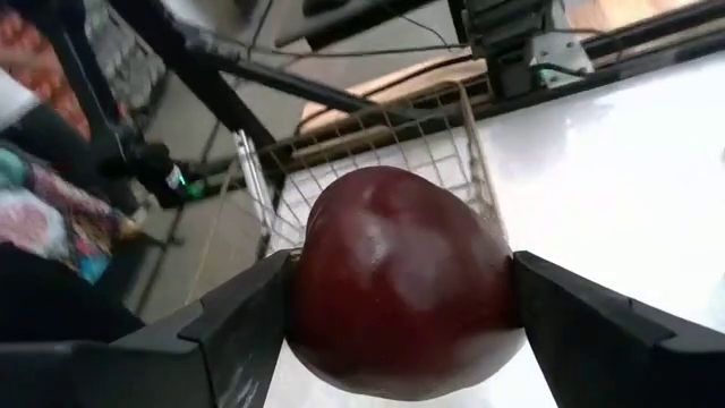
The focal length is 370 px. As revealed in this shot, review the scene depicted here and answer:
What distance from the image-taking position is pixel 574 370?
0.250ft

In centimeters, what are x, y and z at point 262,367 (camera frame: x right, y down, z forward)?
(-2.3, 3.7, 8.2)

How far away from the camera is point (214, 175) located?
672 millimetres

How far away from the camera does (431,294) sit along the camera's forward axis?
0.086 metres

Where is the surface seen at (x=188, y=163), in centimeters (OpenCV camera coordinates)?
(-34.1, -8.1, 70.2)

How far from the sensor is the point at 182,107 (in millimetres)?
3335

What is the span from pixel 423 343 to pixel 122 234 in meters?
2.424

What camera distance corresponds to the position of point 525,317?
3.76 inches

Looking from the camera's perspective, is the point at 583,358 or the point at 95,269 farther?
the point at 95,269

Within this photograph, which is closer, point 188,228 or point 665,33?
point 665,33

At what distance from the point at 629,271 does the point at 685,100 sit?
0.720ft

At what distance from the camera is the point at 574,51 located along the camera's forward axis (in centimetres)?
44.5

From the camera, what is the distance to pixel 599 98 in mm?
442

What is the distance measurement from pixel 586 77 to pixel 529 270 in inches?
17.61

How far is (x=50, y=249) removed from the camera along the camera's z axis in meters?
1.663

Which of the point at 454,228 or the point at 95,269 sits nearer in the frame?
the point at 454,228

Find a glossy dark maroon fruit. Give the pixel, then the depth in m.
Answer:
[399, 281], 0.085 m

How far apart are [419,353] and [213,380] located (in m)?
0.046
